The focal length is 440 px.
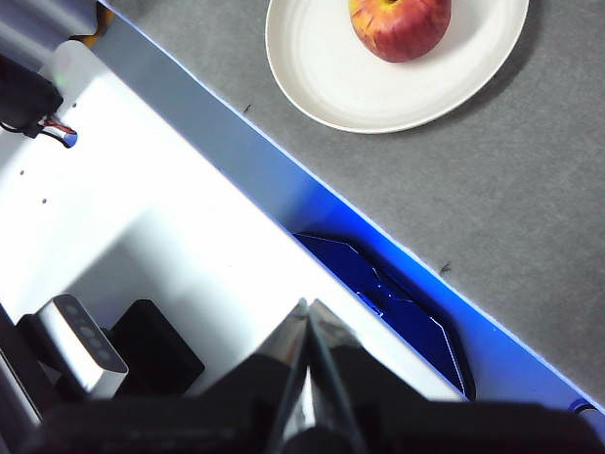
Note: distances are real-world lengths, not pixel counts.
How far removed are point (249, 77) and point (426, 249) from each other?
0.22 m

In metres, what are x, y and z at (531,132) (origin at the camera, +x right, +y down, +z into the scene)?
(0.161, -0.066, 0.309)

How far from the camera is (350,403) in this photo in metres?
0.08

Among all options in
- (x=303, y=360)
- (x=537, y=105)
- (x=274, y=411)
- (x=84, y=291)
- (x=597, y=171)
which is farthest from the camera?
(x=84, y=291)

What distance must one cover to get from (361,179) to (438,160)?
6.0 centimetres

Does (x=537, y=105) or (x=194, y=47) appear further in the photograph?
(x=194, y=47)

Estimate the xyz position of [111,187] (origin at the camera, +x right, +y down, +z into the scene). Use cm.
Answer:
(-18.4, -3.8, 43.1)

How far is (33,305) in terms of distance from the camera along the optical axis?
444 mm

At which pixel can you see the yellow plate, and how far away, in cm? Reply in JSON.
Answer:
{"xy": [331, 82], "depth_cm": 36.7}

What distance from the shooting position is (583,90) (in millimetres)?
301

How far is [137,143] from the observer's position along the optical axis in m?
0.43

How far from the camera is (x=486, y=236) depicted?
1.010 ft

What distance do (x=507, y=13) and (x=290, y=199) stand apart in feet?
3.01

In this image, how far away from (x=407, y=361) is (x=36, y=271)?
373mm

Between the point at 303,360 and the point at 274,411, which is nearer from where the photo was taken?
the point at 274,411

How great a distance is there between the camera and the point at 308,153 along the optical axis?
368mm

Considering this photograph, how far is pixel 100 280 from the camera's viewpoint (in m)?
0.42

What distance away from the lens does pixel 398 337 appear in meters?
0.32

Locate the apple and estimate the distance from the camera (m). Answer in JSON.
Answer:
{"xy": [400, 22], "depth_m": 0.306}
